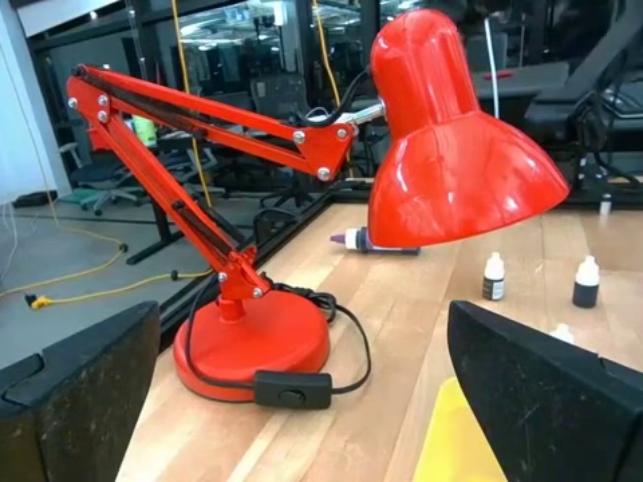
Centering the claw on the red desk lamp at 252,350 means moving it 2.4 cm left and 15.6 cm down.
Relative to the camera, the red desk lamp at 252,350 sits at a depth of 37.3 cm.
